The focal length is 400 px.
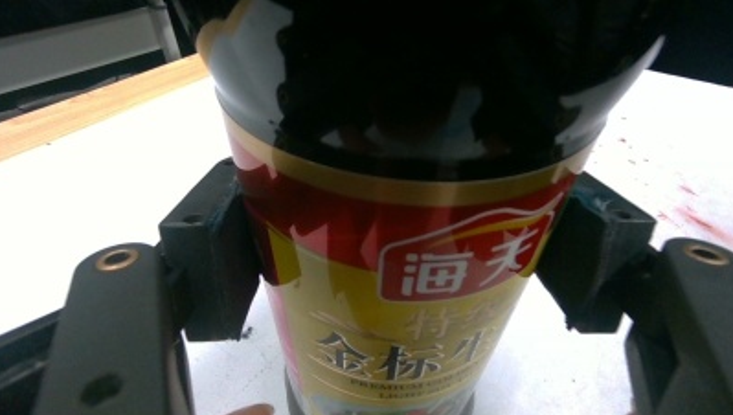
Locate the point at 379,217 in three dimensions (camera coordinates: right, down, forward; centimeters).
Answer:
(0.2, 0.2, 6.1)

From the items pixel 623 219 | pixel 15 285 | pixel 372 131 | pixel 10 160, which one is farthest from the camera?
pixel 10 160

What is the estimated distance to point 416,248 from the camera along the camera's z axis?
65mm

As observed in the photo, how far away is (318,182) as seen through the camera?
6.0cm

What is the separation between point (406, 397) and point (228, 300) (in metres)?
0.048

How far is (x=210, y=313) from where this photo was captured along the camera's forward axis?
0.081m

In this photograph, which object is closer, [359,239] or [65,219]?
[359,239]

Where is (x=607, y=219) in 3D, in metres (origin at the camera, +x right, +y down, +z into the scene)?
(0.047, 0.002, 0.076)

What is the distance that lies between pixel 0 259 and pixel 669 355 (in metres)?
0.261

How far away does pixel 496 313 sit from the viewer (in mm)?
84

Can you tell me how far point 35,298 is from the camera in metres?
0.184

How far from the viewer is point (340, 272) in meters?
0.070

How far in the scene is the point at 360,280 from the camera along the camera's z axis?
70 mm

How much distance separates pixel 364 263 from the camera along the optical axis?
6.8 cm

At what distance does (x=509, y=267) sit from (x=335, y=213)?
0.115 feet

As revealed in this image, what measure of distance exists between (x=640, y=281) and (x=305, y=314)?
67 mm

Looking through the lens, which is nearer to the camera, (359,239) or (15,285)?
(359,239)

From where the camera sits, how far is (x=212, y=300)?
0.080 meters

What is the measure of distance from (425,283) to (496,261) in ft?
0.044

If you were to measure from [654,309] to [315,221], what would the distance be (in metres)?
0.064

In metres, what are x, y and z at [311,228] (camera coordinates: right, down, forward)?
(-0.009, 0.003, 0.066)

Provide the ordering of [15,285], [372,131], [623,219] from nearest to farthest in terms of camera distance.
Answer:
[372,131], [623,219], [15,285]
